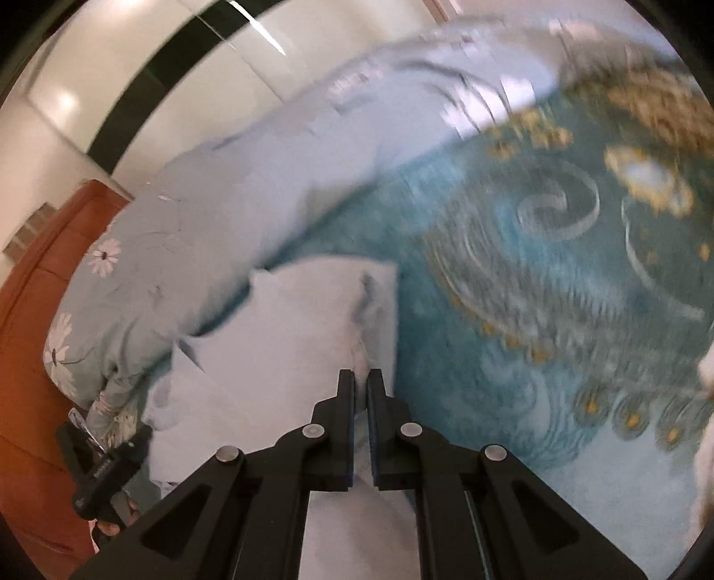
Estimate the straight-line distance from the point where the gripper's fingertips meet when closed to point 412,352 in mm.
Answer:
41

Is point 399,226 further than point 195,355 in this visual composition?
No

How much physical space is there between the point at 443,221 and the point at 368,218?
0.238 ft

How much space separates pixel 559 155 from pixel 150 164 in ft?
5.88

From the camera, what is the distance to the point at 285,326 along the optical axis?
21.5 centimetres

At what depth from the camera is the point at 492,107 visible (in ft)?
0.64

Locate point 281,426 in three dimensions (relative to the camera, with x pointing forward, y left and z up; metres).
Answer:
(0.175, 0.053, -0.085)

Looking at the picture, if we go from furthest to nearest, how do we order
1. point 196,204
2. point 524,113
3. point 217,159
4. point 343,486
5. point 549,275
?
point 217,159 > point 196,204 > point 524,113 > point 549,275 > point 343,486

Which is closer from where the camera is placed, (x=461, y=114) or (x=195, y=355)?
(x=461, y=114)

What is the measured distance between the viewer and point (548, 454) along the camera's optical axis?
87mm

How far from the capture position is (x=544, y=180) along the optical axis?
0.15 metres

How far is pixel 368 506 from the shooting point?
4.73 inches

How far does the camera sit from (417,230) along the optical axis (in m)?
0.20

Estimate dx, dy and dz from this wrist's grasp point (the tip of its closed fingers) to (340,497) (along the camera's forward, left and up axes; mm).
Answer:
(1, 10, -75)

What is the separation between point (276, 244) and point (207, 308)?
12.1 cm

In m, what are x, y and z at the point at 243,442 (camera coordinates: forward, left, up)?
(0.189, 0.092, -0.111)

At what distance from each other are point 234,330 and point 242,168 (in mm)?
544

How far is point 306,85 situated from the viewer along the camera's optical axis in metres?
1.07

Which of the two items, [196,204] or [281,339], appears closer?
[281,339]

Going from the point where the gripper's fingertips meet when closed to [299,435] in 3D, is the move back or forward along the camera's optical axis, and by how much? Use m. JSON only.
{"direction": "back", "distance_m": 0.052}

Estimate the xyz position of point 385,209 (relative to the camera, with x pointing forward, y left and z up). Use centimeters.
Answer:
(22.8, -2.5, 8.6)

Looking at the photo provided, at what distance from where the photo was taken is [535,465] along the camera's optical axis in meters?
0.09

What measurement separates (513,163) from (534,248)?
0.09m

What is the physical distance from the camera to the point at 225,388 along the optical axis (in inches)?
9.08

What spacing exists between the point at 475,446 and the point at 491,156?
8.68 inches

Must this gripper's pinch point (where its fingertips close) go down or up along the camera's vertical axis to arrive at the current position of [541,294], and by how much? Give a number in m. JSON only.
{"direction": "up", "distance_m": 0.043}

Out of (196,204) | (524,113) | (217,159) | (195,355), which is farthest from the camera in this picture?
(217,159)
